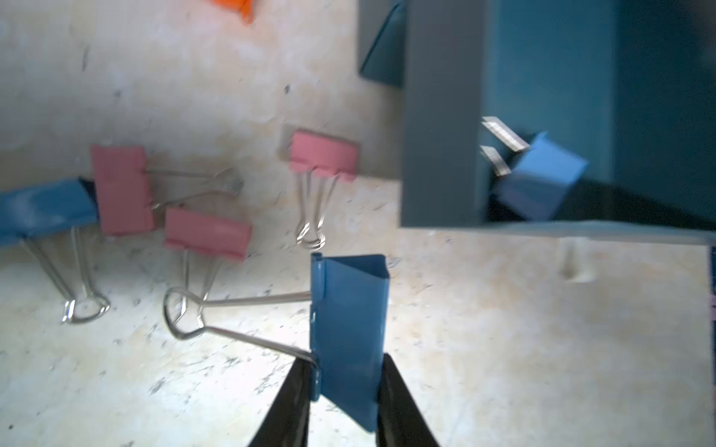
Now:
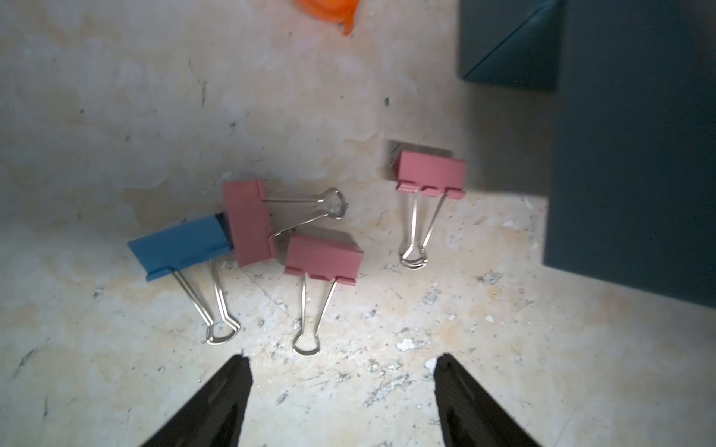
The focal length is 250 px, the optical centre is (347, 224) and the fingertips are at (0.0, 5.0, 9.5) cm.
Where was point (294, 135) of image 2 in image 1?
[187, 110]
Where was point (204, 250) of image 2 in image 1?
[64, 217]
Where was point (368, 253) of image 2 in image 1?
[262, 231]
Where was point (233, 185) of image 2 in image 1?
[103, 150]
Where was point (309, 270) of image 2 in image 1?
[190, 243]
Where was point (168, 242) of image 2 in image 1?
[16, 204]
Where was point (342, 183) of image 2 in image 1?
[237, 162]
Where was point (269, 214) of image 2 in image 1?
[149, 185]
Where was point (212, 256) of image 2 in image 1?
[74, 223]
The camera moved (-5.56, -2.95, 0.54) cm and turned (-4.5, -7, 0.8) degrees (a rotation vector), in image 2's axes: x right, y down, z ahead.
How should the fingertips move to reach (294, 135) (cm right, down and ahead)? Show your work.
Same point in image 1: (187, 110)
Lens distortion: small
Corrected for the turn = (187, 110) rotated by (4.5, 7, -0.8) degrees = (220, 96)
Parallax in x = 220 - 294 = -74 px
Pixels from centre = 220 - 347 = -127 px
Depth = (focal length * move right - pixels from centre * move ahead) / parallax = (250 * (-5.56) - (-127) * 0.54) / (-74) = (-1390 - (-68.58)) / (-74) = -1321.42 / (-74) = 17.9 cm
Right of the camera: about -3.7 cm
Down from the camera: about -6.0 cm
From the fingertips = (right, down, depth) - fingertips = (-3.7, -6.0, 17.9) - (0.0, 5.0, 9.5) = (-3.7, -11.0, 8.4) cm
Between the fingers? no
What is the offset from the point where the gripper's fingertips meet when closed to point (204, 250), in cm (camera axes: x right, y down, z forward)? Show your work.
Same point in image 1: (64, 217)
Lens distortion: small
Corrected for the turn = (64, 217) rotated by (4.5, 7, -0.8) degrees = (124, 203)
Parallax in x = 124 - 204 = -80 px
Pixels from centre = 124 - 347 = -223 px
Depth = (focal length * move right - pixels from centre * move ahead) / parallax = (250 * (-5.56) - (-223) * 0.54) / (-80) = (-1390 - (-120.42)) / (-80) = -1269.58 / (-80) = 15.9 cm
Right of the camera: about -9.1 cm
Down from the camera: about 1.5 cm
From the fingertips = (right, down, depth) - fingertips = (-9.1, 1.5, 15.9) - (0.0, 5.0, 9.5) = (-9.1, -3.5, 6.4) cm
Between the fingers? no
